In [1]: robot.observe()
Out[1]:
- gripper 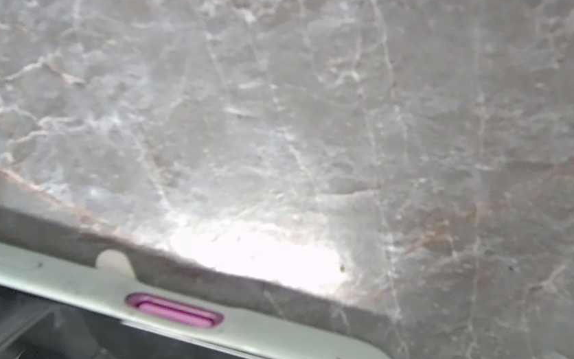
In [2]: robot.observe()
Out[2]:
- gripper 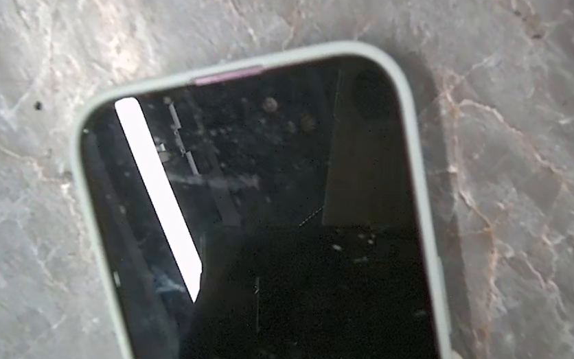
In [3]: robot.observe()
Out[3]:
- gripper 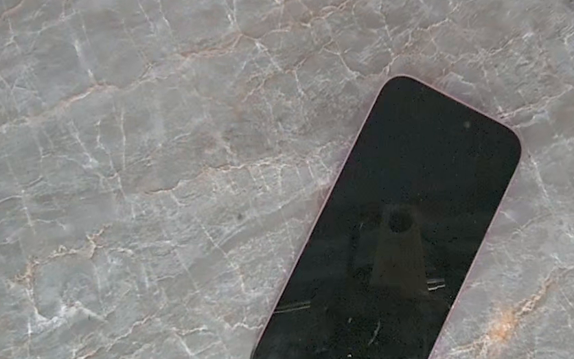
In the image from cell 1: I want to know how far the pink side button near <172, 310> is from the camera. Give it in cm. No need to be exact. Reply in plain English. The depth is 11 centimeters.
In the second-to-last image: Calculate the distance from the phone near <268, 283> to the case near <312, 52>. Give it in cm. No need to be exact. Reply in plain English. They're about 5 centimeters apart.
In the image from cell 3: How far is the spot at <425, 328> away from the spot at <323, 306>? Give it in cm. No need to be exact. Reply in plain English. Best guess: 5 centimeters.
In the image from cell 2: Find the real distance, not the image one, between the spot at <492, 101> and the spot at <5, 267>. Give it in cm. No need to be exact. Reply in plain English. It's about 12 centimeters.
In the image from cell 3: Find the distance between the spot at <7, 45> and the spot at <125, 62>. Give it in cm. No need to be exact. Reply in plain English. Around 6 centimeters, point to point.
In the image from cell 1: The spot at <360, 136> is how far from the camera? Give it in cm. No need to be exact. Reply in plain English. About 9 centimeters.
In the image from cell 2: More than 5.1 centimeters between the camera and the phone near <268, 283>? yep
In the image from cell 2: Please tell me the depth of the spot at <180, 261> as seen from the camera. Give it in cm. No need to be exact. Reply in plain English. Approximately 11 centimeters.
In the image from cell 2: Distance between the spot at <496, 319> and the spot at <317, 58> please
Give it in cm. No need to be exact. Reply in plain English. Somewhere around 7 centimeters.
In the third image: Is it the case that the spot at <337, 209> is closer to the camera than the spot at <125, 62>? yep
